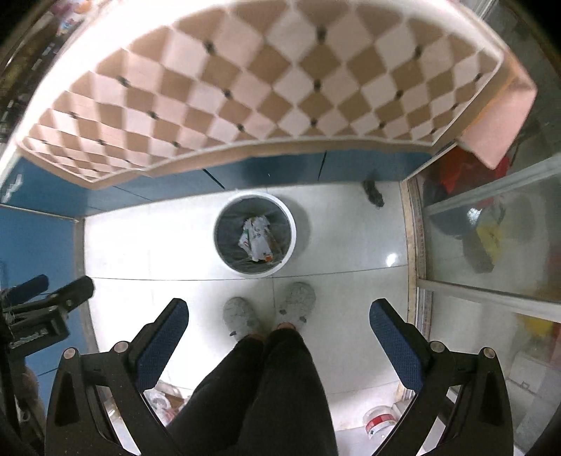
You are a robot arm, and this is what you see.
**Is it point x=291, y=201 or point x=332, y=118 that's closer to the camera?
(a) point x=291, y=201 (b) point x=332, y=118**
b

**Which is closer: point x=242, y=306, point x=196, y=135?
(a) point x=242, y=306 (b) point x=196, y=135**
b

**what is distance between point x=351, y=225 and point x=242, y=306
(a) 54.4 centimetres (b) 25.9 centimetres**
a

